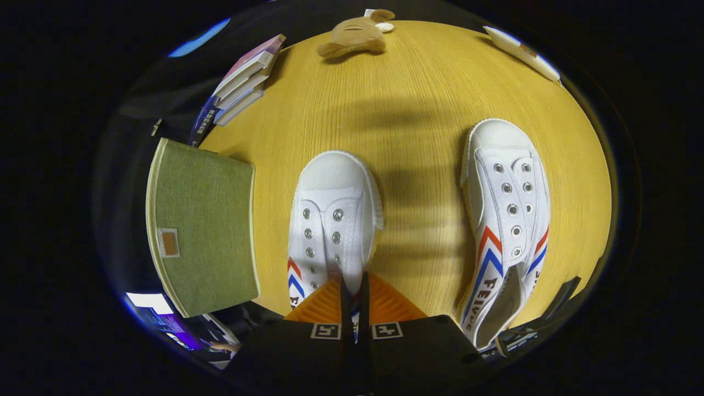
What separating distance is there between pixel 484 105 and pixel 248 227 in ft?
1.276

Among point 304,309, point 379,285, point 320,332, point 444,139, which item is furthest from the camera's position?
point 444,139

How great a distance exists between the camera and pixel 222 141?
32.8 cm

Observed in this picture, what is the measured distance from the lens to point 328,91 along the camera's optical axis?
22.3 centimetres

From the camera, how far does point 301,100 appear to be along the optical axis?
9.47 inches

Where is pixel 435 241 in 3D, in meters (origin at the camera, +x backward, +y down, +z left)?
(-0.164, 0.041, -0.078)

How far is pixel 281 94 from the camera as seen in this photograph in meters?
0.263

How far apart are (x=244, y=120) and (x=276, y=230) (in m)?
0.296

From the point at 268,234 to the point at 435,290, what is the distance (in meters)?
0.241

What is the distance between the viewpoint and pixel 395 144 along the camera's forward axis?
0.183m

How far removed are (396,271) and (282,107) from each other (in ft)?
1.115

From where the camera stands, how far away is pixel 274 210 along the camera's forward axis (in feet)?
0.800

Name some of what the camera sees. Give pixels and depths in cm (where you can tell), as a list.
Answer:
- round yellow wood-grain table (418, 110): 17.3 cm
- tan plush toy (355, 36)

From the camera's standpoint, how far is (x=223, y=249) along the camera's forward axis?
0.668 ft

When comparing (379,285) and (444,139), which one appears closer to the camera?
(379,285)

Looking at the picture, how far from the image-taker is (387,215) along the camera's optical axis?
0.183 meters

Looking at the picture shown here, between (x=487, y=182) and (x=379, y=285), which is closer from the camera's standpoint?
(x=487, y=182)

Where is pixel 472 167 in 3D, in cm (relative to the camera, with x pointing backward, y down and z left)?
(-11.4, -3.3, -8.7)
